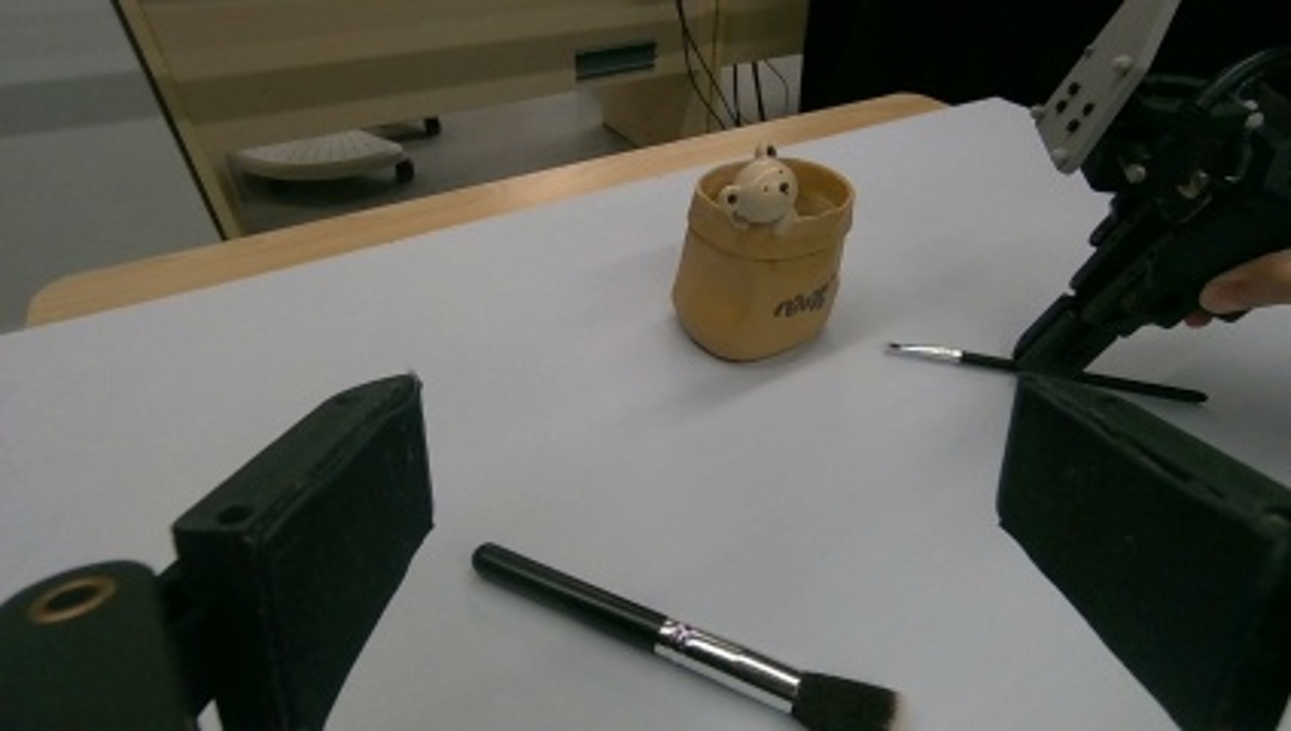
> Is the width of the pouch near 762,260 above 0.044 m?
Yes
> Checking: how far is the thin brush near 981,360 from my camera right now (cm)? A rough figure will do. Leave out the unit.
33
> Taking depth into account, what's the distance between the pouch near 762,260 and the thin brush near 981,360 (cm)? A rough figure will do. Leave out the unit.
13
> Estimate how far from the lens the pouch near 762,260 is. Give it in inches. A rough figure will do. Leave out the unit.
12
